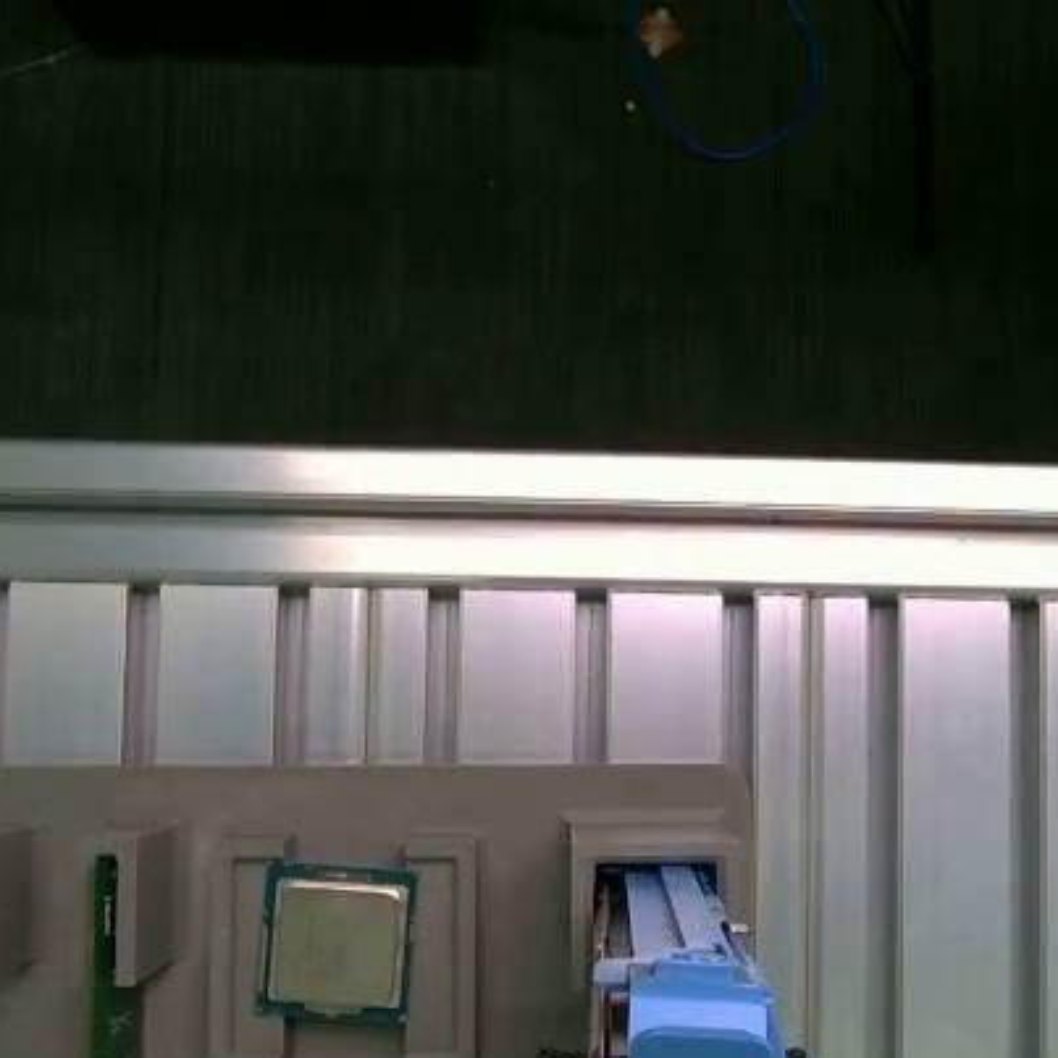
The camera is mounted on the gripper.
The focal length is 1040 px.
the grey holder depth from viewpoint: 26.9 cm
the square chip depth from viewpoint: 25.3 cm
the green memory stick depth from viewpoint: 24.5 cm
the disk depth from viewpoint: 12.5 cm
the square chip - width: 3.6 cm
